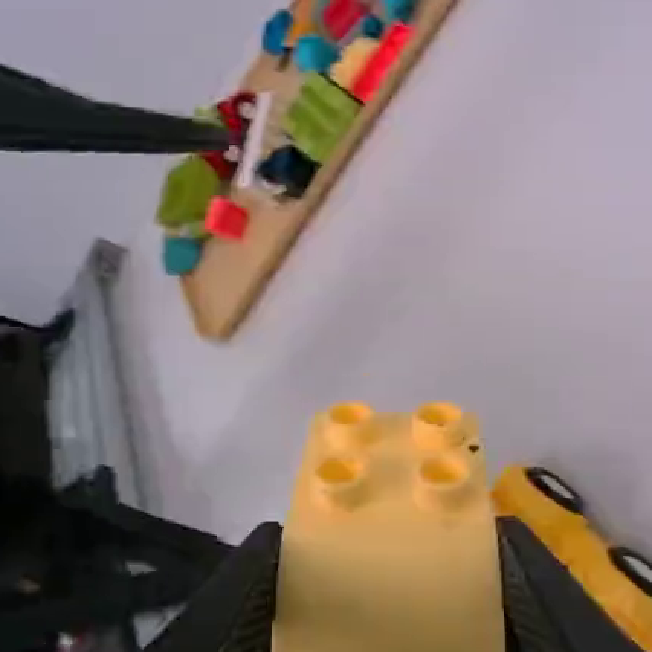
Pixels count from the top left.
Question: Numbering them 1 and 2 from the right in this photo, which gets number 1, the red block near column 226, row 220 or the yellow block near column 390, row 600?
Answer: the yellow block

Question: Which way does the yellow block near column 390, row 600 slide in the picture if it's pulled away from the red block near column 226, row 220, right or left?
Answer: right

